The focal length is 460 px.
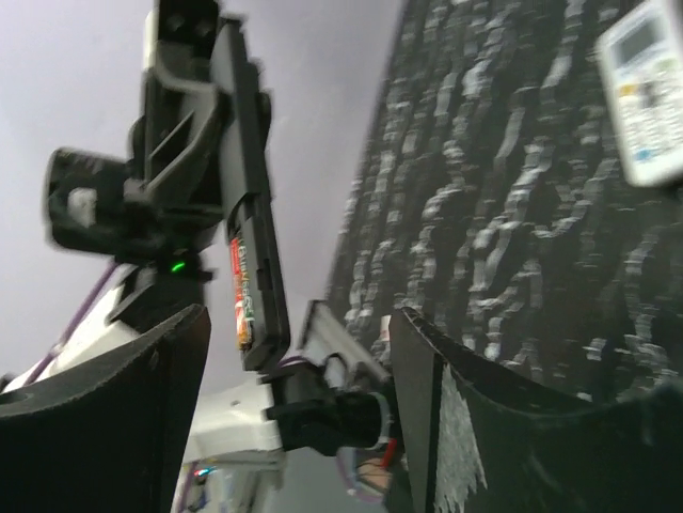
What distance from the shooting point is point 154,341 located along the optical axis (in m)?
0.10

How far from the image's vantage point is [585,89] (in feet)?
1.26

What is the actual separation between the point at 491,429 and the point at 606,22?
0.42m

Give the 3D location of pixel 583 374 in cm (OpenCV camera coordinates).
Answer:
(17.2, 8.4, 33.5)

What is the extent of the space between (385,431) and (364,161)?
42.2cm

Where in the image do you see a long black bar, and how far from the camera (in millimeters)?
[253,214], 162 millimeters

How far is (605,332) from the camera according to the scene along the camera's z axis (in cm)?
32.6

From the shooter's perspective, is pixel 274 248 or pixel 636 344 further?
pixel 636 344

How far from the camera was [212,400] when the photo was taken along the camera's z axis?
1.590 feet

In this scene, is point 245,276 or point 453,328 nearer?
point 245,276

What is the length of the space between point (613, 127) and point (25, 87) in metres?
0.70

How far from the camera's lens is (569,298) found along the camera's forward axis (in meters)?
0.36

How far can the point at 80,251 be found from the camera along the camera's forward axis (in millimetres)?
328

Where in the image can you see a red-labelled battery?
[237,290]

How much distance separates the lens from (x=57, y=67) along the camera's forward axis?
0.62 metres

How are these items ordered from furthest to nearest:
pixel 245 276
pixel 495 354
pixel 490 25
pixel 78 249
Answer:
pixel 490 25 > pixel 495 354 > pixel 78 249 > pixel 245 276

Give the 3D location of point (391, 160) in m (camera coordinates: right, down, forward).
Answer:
(0.071, -0.138, 0.675)

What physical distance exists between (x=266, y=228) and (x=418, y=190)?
0.46 metres

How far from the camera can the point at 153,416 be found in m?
0.10
